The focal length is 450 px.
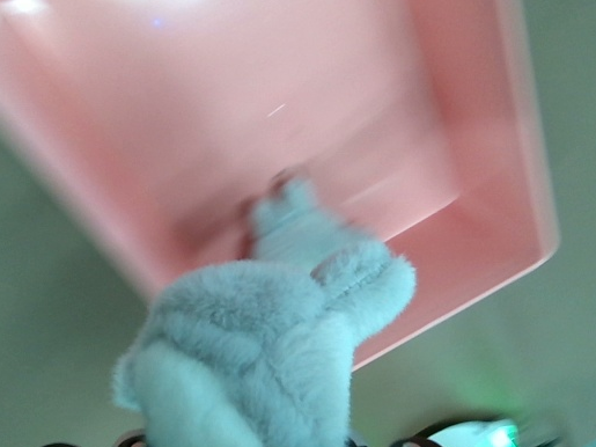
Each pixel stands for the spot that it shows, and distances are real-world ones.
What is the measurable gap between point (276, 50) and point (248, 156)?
7.6 cm

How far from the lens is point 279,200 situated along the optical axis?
33.5 centimetres

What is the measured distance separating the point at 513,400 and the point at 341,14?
51.6 cm

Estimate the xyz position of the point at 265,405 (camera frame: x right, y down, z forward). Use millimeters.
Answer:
(-8, 44, 107)

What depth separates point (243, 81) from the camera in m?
0.31

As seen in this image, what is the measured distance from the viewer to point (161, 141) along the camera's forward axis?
1.017ft

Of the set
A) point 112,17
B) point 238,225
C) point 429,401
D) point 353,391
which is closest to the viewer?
point 112,17

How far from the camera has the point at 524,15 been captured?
0.34 m

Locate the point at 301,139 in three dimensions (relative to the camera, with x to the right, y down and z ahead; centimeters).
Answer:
(0.2, -6.2, 33.8)

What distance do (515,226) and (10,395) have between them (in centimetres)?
43.6

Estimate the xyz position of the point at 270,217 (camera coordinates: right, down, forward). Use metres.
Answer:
(-0.020, -0.004, 0.324)

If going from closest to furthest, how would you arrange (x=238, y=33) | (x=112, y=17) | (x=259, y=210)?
(x=112, y=17) < (x=238, y=33) < (x=259, y=210)

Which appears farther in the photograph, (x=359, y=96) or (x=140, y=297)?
(x=140, y=297)

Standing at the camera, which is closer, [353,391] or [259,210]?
[259,210]

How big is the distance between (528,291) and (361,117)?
11.37 inches

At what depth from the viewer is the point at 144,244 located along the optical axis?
0.27m

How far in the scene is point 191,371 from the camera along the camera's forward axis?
11.2 centimetres

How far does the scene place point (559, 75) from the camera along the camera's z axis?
37.7 cm

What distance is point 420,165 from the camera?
1.236 ft

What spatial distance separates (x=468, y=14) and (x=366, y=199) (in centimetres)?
15.7

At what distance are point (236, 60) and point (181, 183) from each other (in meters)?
0.10

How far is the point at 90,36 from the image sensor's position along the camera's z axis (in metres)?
0.27

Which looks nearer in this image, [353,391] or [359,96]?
[359,96]
